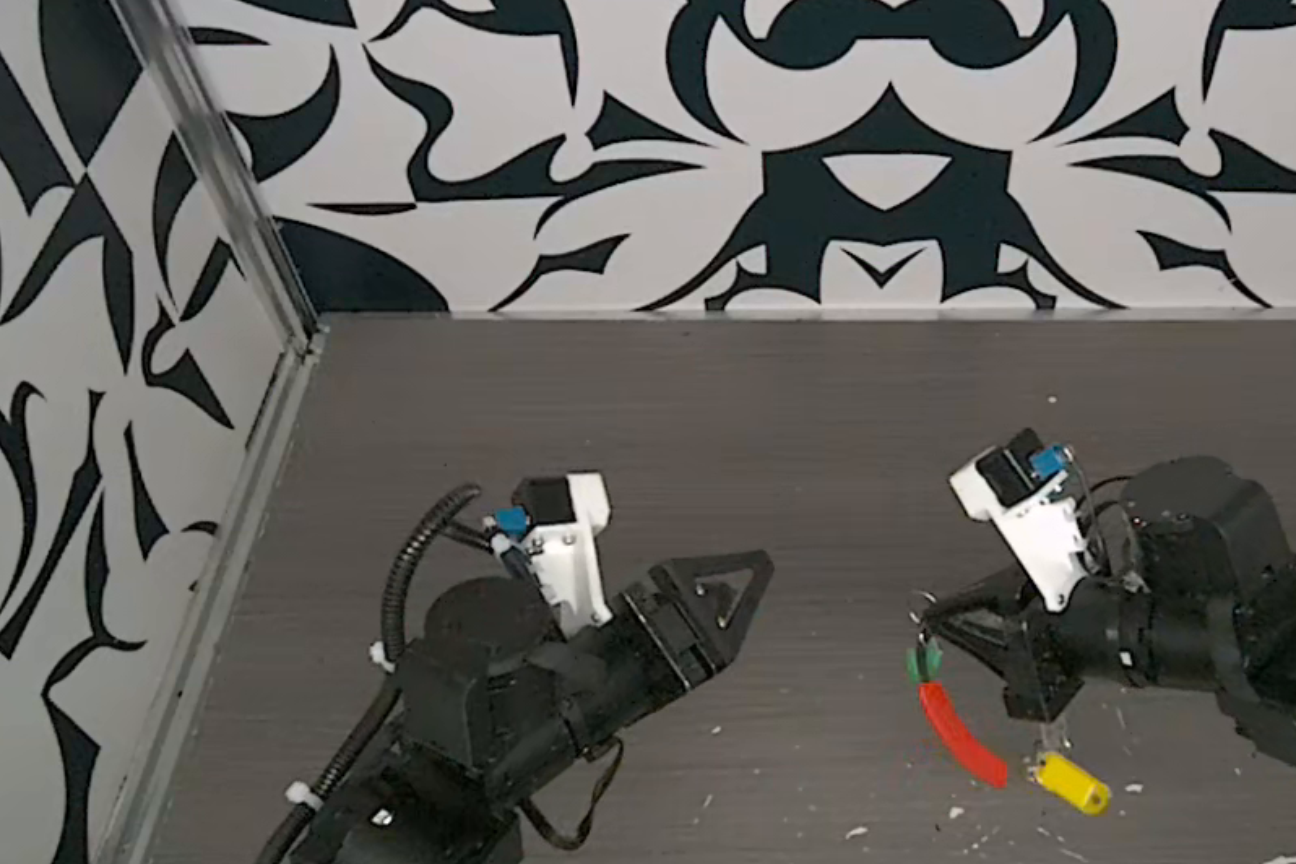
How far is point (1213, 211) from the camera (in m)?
1.19
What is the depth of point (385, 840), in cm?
55.9
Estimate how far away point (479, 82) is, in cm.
107.3
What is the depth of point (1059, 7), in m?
1.03
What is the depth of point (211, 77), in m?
1.06
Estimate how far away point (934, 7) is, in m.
1.02
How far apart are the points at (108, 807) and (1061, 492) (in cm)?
79.3
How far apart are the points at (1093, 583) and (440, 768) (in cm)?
34.3
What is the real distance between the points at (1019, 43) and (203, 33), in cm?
68.1
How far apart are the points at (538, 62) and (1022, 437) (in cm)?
62.9
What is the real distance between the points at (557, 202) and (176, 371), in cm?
36.6
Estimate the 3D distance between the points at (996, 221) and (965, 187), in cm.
4.7
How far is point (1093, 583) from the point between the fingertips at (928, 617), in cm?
11.9
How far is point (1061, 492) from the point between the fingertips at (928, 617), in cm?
12.9
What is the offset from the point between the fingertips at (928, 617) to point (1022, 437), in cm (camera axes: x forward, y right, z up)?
-8.7, 4.3, 10.8
